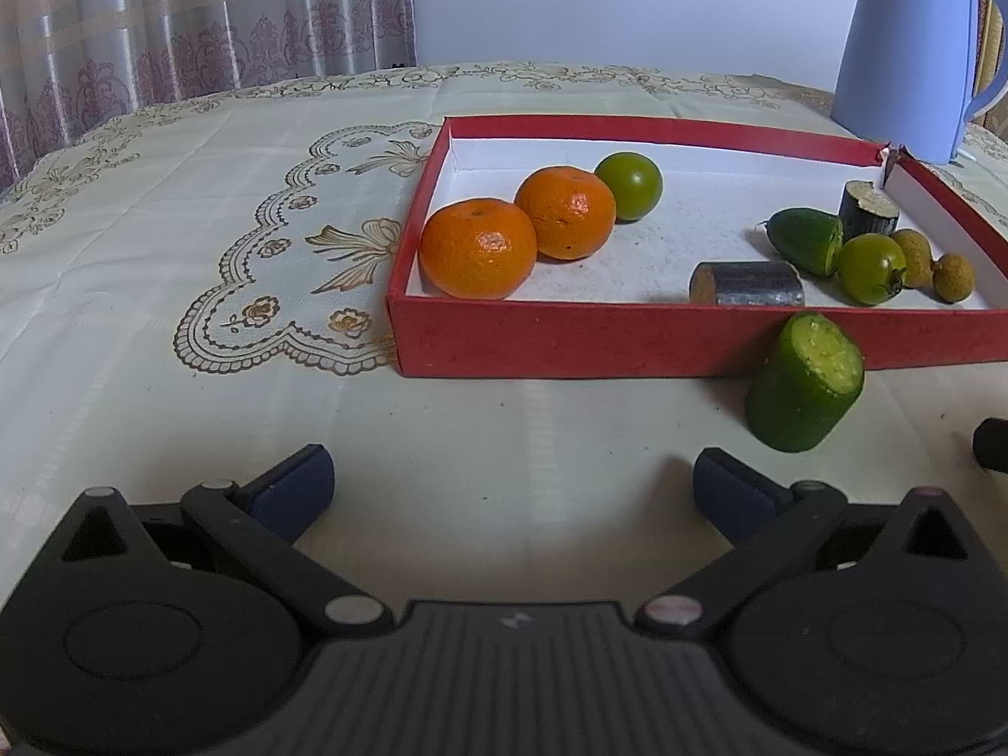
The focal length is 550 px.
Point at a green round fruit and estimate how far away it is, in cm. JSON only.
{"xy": [633, 179], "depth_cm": 25.2}
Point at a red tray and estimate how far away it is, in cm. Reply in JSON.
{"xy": [560, 334], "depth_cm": 17.0}
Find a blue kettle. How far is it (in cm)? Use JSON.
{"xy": [910, 57], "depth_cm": 37.8}
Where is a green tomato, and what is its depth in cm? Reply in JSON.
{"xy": [869, 265], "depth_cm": 20.5}
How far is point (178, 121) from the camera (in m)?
0.463
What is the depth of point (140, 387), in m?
0.177
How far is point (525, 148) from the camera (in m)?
0.315
